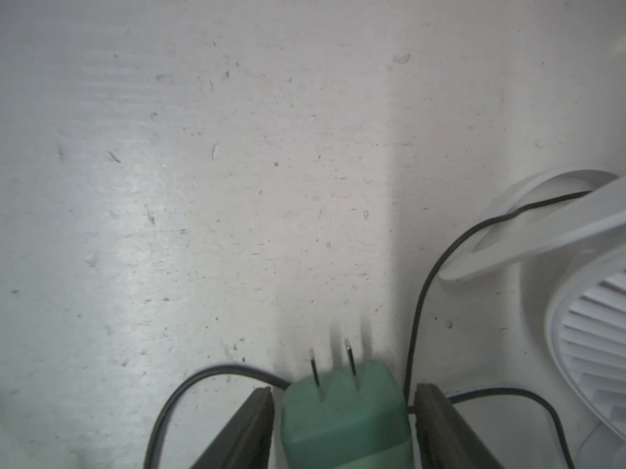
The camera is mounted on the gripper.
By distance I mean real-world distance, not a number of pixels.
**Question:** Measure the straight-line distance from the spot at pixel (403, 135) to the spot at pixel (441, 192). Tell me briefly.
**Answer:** About 0.029 metres.

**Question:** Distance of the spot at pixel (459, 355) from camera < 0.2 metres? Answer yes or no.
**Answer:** yes

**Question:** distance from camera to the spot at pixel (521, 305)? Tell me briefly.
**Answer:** Maybe 0.124 metres.

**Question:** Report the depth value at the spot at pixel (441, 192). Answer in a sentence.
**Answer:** I'd estimate 0.118 metres.

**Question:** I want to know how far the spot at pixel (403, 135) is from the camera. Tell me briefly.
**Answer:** Roughly 0.115 metres.

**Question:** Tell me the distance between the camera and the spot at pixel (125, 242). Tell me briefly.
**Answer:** 0.098 metres.

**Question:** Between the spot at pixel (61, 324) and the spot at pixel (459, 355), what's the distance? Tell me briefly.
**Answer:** Somewhere around 0.160 metres.

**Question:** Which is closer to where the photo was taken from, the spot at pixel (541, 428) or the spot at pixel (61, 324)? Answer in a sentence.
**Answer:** The spot at pixel (61, 324) is nearer.

